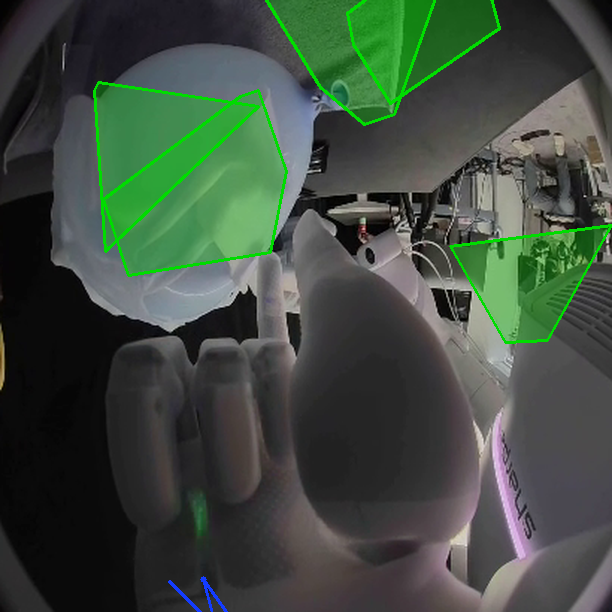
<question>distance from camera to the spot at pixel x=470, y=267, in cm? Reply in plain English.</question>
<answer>I'd say 94.5 centimeters.</answer>
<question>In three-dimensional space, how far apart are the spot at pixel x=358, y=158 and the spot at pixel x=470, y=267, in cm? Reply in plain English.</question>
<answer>106.1 centimeters</answer>
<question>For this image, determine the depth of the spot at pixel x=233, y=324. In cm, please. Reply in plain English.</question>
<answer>The depth is 111.5 centimeters.</answer>
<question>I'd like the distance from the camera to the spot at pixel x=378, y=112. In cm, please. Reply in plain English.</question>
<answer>About 19.6 centimeters.</answer>
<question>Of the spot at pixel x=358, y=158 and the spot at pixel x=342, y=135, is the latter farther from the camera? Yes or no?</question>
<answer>No.</answer>
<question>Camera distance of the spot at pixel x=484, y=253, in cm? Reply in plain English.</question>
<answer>Estimated at 88.7 centimeters.</answer>
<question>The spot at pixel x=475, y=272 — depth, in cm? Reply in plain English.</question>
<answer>93.2 centimeters, roughly.</answer>
